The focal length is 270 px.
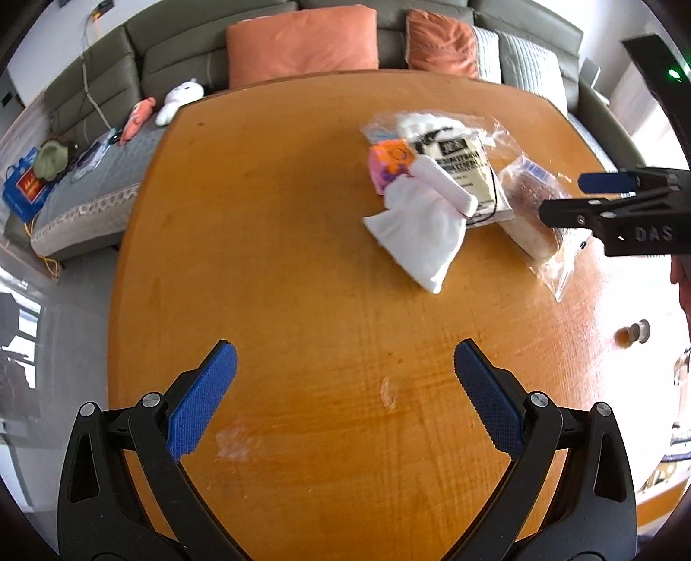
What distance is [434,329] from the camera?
0.192m

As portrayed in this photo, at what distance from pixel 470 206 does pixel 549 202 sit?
57mm

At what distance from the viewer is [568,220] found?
118 mm

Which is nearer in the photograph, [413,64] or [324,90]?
[324,90]

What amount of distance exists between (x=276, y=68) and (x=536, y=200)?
0.927 metres

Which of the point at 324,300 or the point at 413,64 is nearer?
the point at 324,300

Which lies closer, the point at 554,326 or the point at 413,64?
the point at 554,326

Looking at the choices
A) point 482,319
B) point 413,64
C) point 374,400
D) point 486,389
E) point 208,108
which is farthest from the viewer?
point 413,64

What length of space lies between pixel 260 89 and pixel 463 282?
0.395 meters

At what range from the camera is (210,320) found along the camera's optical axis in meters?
0.193

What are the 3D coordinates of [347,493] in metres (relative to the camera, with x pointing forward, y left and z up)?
(0.144, 0.000, -0.155)

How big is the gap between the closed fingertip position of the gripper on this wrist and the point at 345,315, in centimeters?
6.6

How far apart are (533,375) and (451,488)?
0.375ft

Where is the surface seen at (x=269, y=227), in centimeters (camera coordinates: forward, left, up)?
(22.5, 6.8, 4.3)

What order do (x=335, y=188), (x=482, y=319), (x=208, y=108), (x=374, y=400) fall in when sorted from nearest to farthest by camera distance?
(x=374, y=400)
(x=482, y=319)
(x=335, y=188)
(x=208, y=108)

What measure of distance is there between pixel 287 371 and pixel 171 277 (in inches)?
5.44

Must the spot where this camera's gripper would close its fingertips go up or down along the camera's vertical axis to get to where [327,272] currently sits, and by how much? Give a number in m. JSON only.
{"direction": "up", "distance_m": 0.038}

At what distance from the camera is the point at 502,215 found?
7.49 inches

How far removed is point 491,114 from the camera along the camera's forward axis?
0.308 meters

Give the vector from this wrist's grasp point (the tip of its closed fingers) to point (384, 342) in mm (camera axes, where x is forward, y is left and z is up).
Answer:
(58, -27, -13)

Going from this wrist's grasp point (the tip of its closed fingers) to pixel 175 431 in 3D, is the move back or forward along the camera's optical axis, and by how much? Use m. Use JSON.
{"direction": "back", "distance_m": 0.075}

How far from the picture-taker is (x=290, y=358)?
0.184 metres

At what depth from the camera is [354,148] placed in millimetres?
263

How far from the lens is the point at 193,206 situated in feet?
0.777

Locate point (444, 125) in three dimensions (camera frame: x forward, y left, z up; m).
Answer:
(0.237, -0.103, 0.159)

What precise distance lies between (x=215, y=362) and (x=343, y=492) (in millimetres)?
142

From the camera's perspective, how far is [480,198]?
0.187 metres
